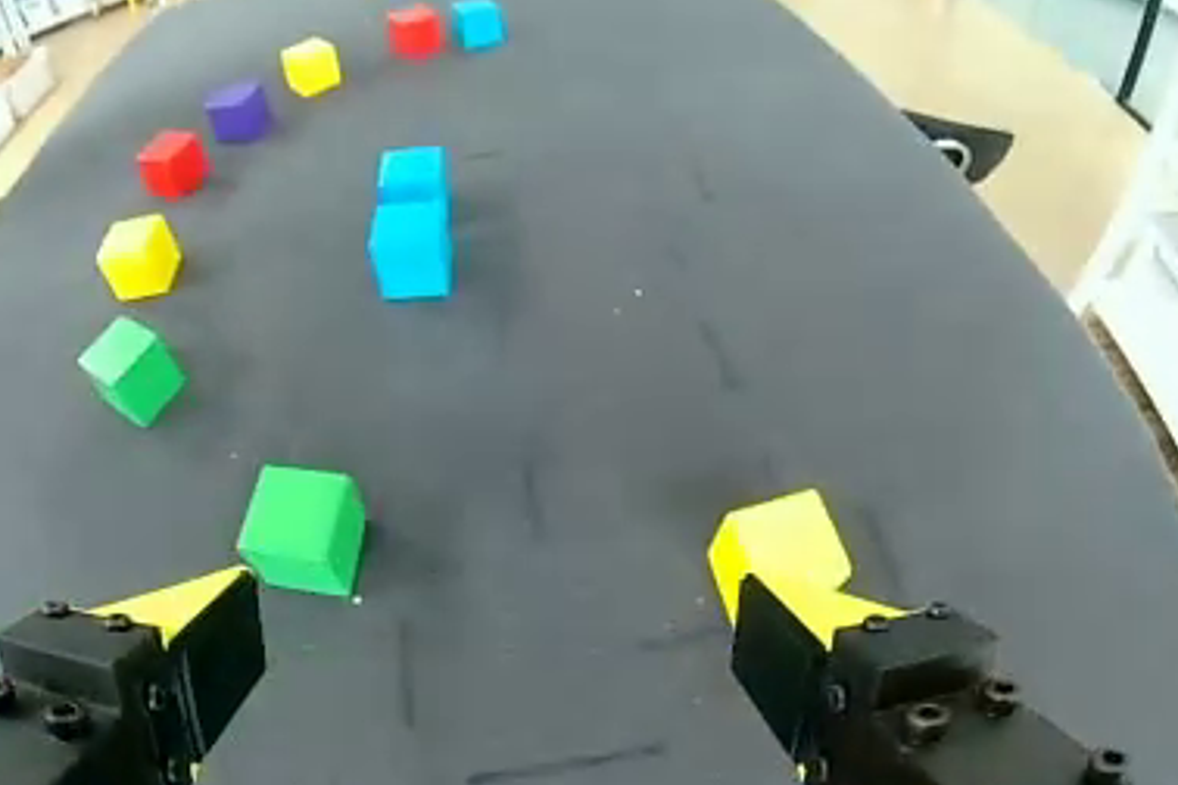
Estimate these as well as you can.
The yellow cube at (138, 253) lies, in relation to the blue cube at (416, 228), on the left side of it in the image.
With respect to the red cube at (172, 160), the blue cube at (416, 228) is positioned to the right in the frame.
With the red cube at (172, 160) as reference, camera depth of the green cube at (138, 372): closer.
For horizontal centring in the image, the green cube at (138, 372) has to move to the right.
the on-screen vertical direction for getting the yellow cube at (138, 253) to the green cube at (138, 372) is down
